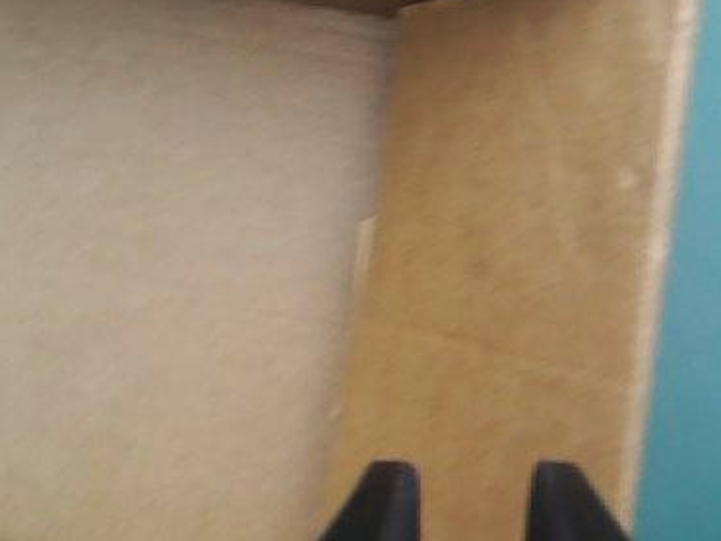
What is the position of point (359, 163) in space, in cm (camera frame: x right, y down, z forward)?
(0.0, -3.3, 29.3)

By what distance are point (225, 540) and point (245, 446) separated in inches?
1.13

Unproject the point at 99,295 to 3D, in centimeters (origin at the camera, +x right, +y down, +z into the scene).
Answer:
(-7.8, 0.8, 30.1)

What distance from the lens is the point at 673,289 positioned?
0.291 metres

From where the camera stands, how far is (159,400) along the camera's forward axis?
0.982 ft

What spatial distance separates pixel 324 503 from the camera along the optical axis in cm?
29.4

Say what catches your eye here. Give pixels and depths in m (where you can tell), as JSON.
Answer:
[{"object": "tray floor", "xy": [97, 225], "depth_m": 0.301}, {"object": "short end wall", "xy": [524, 189]}]

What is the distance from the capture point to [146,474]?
0.300m

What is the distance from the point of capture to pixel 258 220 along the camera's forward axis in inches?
11.67

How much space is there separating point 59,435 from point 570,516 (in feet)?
0.765

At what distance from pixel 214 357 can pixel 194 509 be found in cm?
4.6

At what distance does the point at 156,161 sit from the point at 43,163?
0.110 ft

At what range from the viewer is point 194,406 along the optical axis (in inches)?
11.74

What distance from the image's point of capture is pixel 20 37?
0.993 feet

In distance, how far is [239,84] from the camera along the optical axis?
0.973 feet
